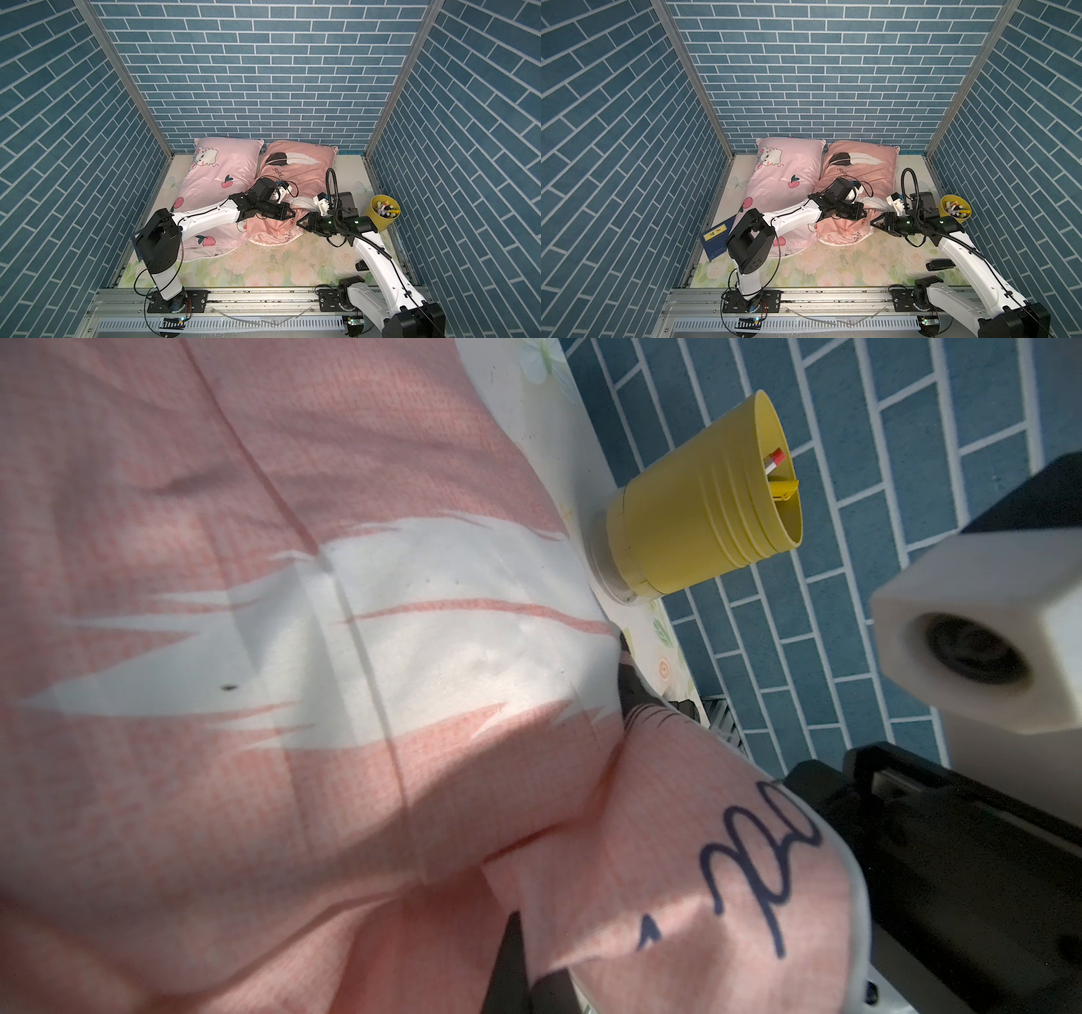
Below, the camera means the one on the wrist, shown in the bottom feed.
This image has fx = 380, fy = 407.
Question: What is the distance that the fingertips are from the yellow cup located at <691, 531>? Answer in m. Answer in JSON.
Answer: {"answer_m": 0.315}

